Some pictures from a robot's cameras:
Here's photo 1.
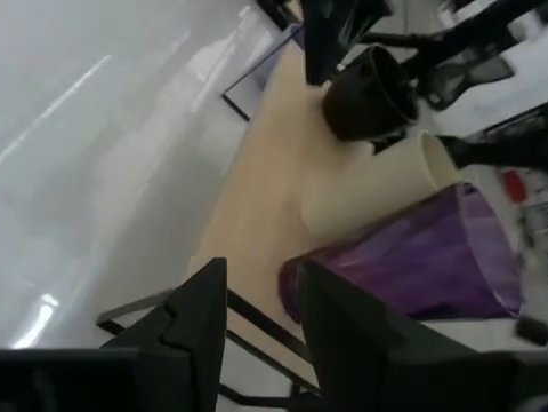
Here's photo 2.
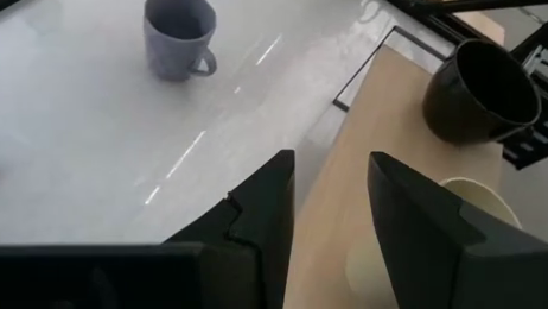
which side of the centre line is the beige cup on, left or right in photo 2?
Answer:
right
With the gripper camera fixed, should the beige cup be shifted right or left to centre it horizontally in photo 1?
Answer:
left
